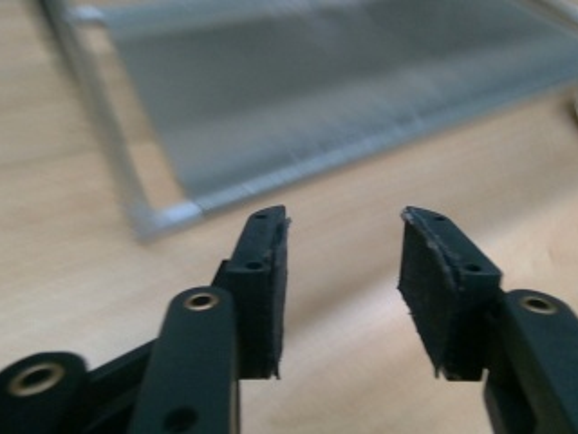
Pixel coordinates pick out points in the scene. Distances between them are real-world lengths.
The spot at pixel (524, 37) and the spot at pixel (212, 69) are 316 mm apart.
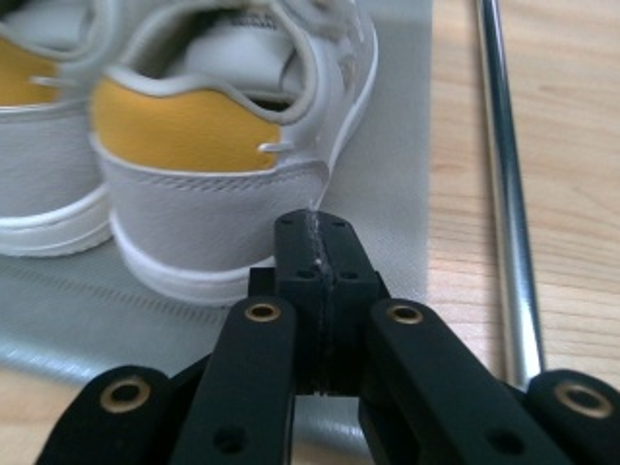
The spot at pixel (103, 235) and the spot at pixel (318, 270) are 83 mm apart.
